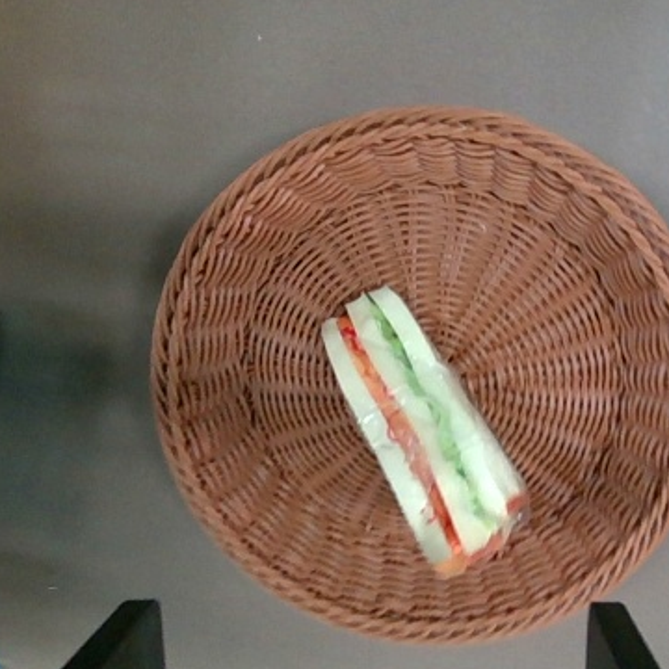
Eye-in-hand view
| forward distance from fingertips along the approach axis to the sandwich | 0.18 metres |
| the basket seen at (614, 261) side relative to gripper (left/right) | right |
| fingers-to-basket vertical offset, tool frame | 0.08 metres up |
| remaining stroke from the fingertips to the basket | 0.22 metres |
